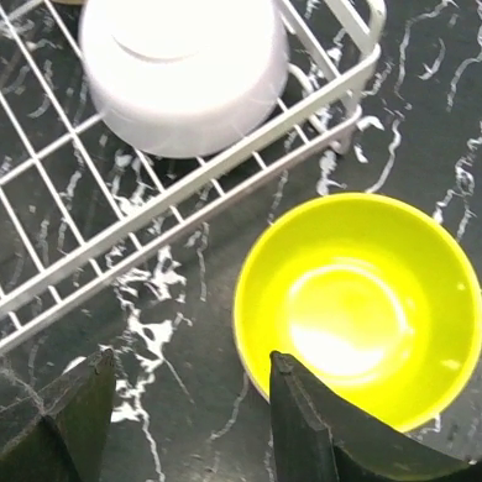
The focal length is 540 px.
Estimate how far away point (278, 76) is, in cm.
27.0
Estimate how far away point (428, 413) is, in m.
0.237
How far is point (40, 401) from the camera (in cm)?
10.5
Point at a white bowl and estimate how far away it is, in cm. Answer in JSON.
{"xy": [183, 56], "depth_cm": 23.7}
